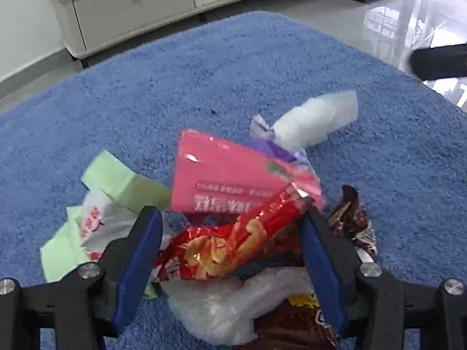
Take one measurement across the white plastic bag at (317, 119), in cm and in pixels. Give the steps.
Physical span ≈ 2.8 cm
Edges: (306, 101), (327, 136)
Span in pixels = √((327 − 306)² + (136 − 101)²) = 41 px
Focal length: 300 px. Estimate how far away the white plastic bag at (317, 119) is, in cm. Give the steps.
Distance = focal length × physical span / span in pixels = 300 × 2.8 / 41 = 20.5 cm
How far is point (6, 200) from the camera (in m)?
0.194
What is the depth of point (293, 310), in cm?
10.9
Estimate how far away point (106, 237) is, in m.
0.124
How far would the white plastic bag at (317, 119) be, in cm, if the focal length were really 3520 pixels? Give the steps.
Distance = focal length × physical span / span in pixels = 3520 × 2.8 / 41 = 240.4 cm
